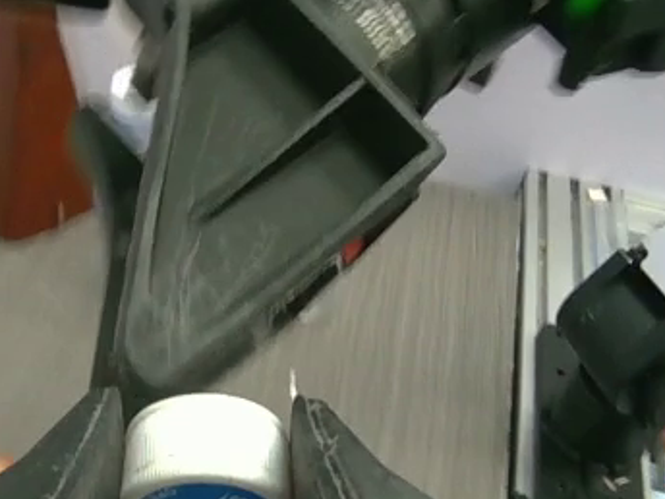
Input: Which one is closer to the lens, point column 192, row 345 or point column 567, row 57, in this image?
Output: point column 192, row 345
Input: What's the distance from my viewpoint to point column 432, row 314?
Output: 666mm
Input: Point column 617, row 142 closer than 410mm to the lens?
Output: no
Input: Is it more than 1000mm from the camera to point column 300, row 325?
Output: no
